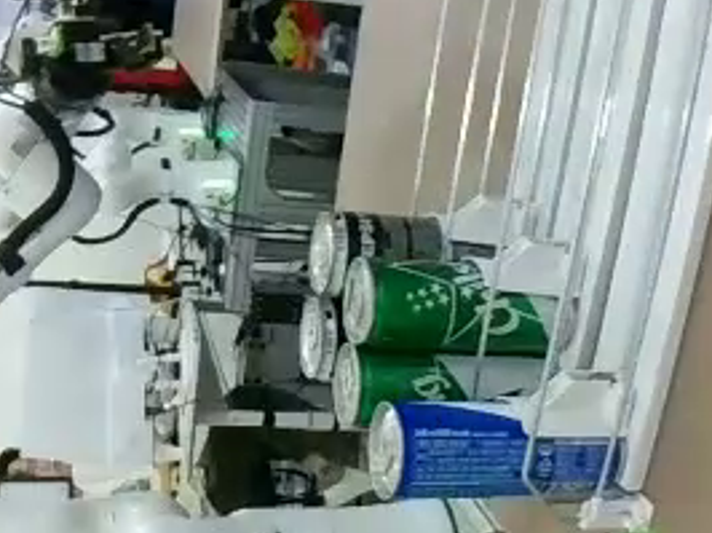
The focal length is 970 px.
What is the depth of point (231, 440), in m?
3.225
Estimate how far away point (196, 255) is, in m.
3.045
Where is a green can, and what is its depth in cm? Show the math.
Pixel: (400, 303)
Endpoints: (343, 301), (557, 311)
Size in the image = √((557 − 343)² + (311 − 301)²) = 214 px
Physical size ≈ 13.0 cm
Distance from the camera = focal length × physical size / size in the image = 970 × 13.0 / 214 = 58.9 cm
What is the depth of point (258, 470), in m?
3.325
